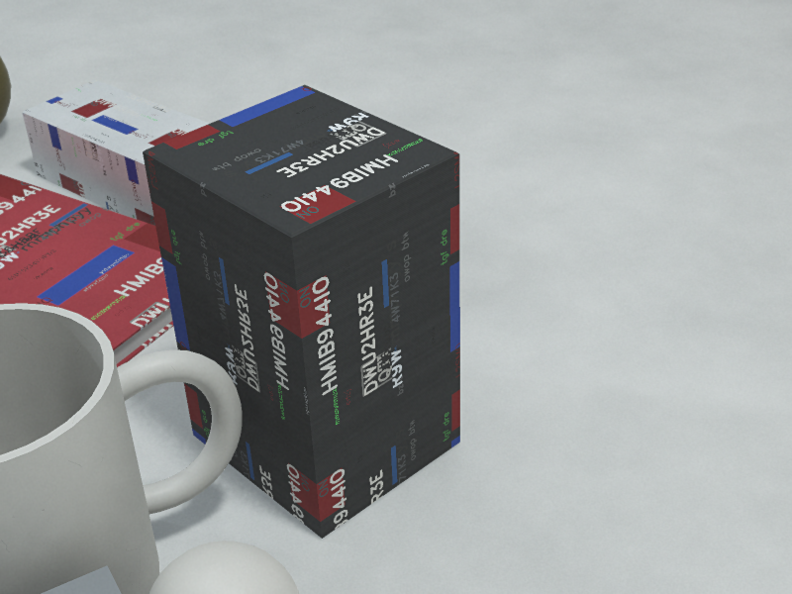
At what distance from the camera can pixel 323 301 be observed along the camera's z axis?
1.129 ft

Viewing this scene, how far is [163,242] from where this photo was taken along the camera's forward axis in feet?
1.267

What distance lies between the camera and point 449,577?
1.241 feet

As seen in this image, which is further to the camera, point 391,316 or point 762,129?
point 762,129

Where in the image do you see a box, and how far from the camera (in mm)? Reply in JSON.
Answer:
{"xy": [317, 294], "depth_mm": 341}

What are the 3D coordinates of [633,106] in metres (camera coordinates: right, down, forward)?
(0.135, -0.108, 0.658)

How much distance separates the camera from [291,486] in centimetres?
39.3

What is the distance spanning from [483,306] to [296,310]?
6.94 inches

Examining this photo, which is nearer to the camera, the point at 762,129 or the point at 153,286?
the point at 153,286

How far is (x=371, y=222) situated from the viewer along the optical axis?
1.133 feet

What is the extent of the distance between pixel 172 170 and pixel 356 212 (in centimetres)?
6.3

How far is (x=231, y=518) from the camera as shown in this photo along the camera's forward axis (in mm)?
403

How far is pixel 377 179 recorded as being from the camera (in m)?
0.348

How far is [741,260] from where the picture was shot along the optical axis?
0.525 meters

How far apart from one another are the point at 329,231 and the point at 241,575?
0.100 m

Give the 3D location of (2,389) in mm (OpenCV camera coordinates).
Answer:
(-128, 30, 377)

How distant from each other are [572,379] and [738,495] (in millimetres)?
83

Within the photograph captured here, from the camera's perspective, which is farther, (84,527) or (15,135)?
(15,135)
